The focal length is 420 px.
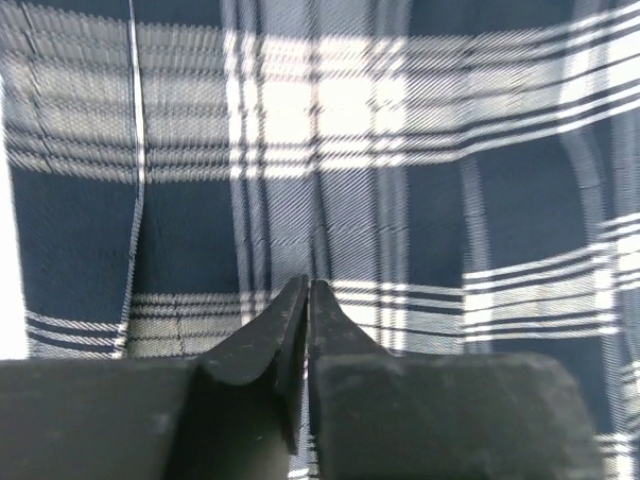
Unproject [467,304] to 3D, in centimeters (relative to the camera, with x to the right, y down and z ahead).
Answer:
(6.1, 2.6, 17.0)

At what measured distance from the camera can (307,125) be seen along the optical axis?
150 mm

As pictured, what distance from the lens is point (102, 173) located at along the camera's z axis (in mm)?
144

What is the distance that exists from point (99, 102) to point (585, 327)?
0.649 feet

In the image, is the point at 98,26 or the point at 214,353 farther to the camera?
the point at 98,26

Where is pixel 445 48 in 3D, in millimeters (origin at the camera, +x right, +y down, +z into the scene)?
(45, -69, 149)

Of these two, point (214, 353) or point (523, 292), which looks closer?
point (214, 353)

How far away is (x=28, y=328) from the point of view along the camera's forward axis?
15.4cm

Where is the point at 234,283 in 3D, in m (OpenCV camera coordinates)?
(-0.033, 0.016, 0.159)

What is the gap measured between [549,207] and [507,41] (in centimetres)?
6.7

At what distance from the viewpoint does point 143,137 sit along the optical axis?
14.3cm

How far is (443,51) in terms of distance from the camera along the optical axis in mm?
149

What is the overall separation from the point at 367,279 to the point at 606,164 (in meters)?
0.110

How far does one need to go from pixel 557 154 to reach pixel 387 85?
0.255 ft

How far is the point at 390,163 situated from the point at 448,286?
2.21 inches

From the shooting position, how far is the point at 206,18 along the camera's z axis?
134mm

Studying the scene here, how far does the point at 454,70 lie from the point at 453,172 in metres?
0.038

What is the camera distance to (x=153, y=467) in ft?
0.118

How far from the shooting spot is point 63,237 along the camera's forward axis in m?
0.147

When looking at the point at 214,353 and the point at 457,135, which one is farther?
the point at 457,135

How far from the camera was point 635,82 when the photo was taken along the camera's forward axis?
0.159 metres
